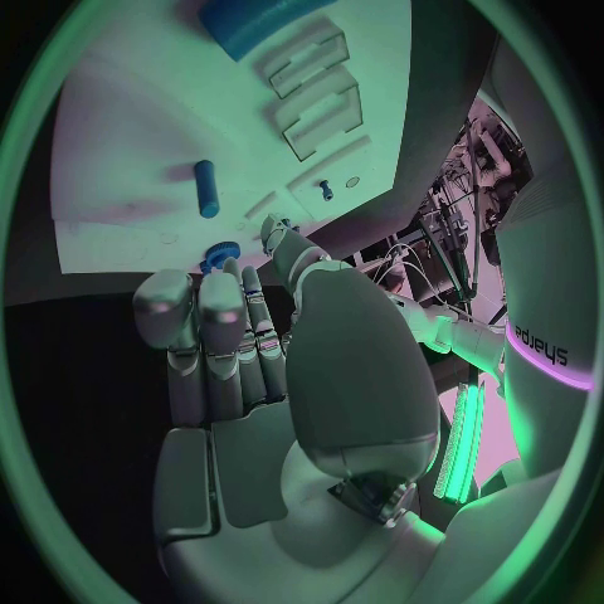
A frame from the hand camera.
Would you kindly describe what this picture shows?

A fisheye view shows a grey robotic hand reaching towards a pale board with blue parts on it, with cables and equipment in the background under green and pink light.

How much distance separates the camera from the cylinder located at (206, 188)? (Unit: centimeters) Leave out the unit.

10.8

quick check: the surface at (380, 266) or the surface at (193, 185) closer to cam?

surface at (193, 185)

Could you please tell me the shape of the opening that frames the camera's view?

Roughly round or oval

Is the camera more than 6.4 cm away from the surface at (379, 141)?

Yes.

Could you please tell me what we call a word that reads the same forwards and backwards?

A palindrome

